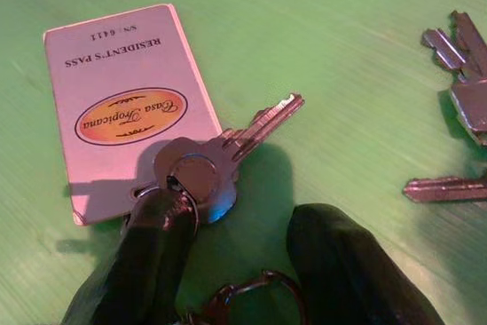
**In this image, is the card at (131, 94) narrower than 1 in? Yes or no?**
No.

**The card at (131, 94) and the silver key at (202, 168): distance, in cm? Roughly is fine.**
Approximately 4 cm.

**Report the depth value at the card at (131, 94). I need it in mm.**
Approximately 123 mm.

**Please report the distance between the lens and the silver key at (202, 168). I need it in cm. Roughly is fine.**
Approximately 11 cm.

